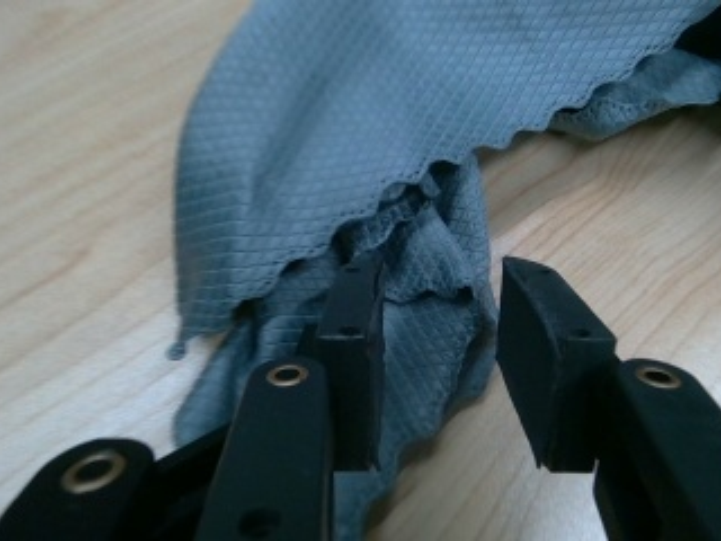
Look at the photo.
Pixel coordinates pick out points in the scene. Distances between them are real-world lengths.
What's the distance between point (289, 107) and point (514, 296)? approximately 69 millimetres
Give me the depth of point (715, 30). approximately 142 millimetres
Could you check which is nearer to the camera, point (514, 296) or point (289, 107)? point (514, 296)
